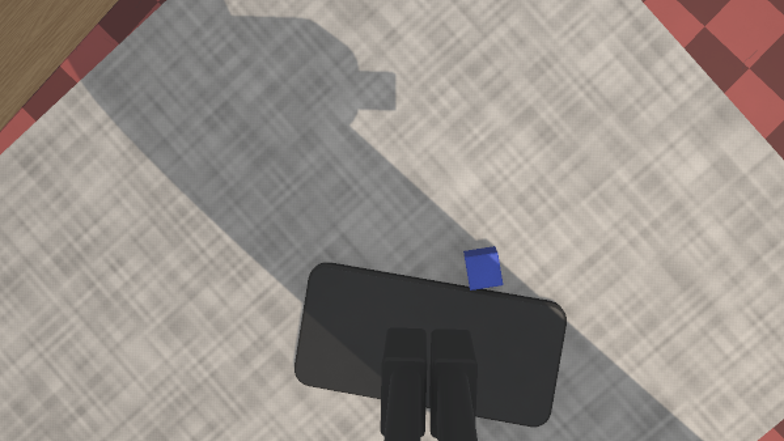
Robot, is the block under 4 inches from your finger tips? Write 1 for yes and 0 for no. 0
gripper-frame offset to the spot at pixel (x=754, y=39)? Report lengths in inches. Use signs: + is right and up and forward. (7.8, 3.6, 8.6)
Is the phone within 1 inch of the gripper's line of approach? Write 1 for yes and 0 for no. 0
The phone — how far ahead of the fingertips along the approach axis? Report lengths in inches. 8.0
